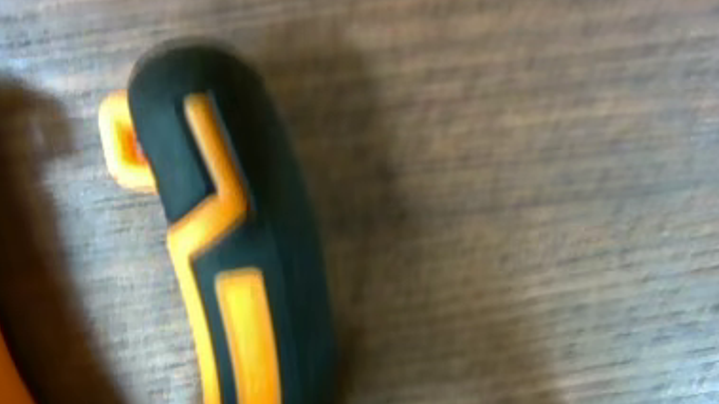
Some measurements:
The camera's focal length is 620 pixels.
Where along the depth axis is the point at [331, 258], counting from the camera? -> Its depth is about 3.4 inches.
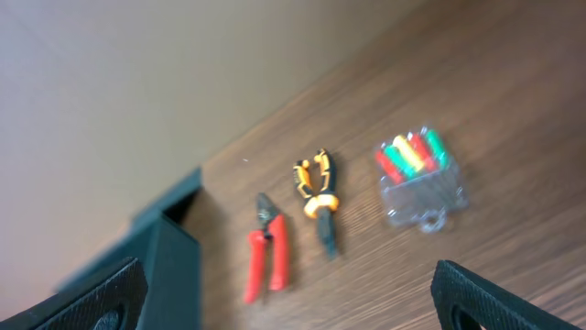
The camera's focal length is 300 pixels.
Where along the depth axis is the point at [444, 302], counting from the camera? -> Its depth is about 3.5 inches.
